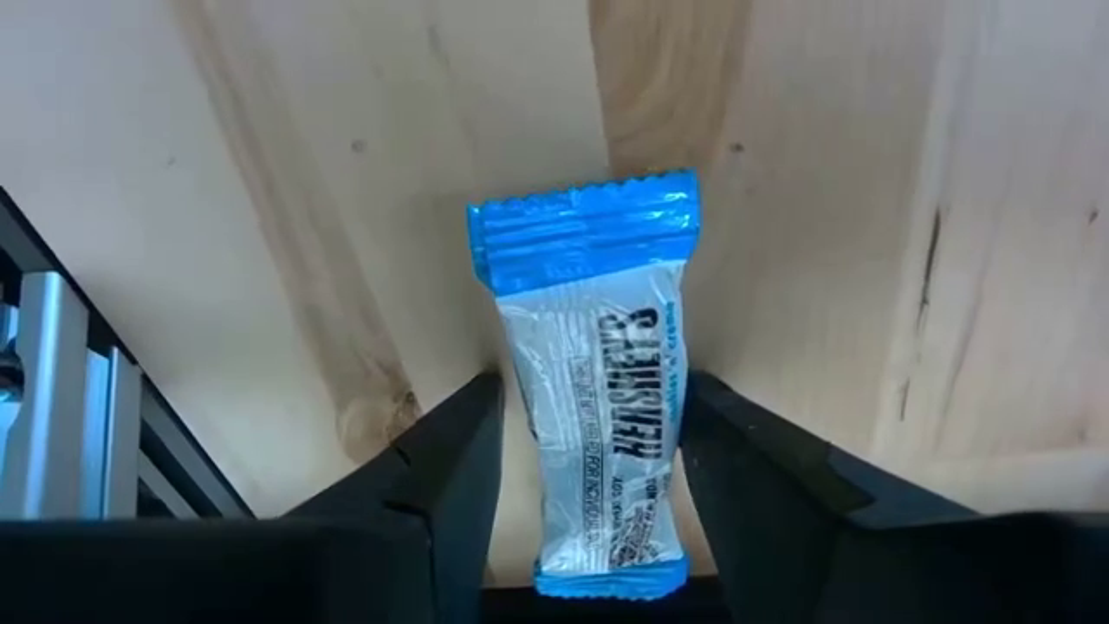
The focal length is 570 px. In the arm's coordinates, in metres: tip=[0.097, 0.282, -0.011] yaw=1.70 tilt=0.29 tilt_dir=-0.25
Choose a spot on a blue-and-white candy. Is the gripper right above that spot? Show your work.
Blue-and-white candy: at (590, 349)
Where the gripper would land: (606, 404)
Error right in the picture ~ -0.004 m
Error up in the picture ~ 0.026 m
Picture right, in the arm's axes = (cos(yaw), sin(yaw)) = (cos(1.70), sin(1.70)) = (-0.129, 0.992)
Picture up, in the arm's axes = (-sin(yaw), cos(yaw)) = (-0.992, -0.129)
Move = error right * picture right + error up * picture up = -0.004 * (-0.129, 0.992) + 0.026 * (-0.992, -0.129) = (-0.025, -0.007) m
New position = tip + move = (0.097, 0.282) + (-0.025, -0.007) = (0.072, 0.275) m
Distance to move = sqrt((-0.025)**2 + (-0.007)**2) = 0.026 m
Lined up (within 0.02 m)? 0.026 >= 0.02, so no
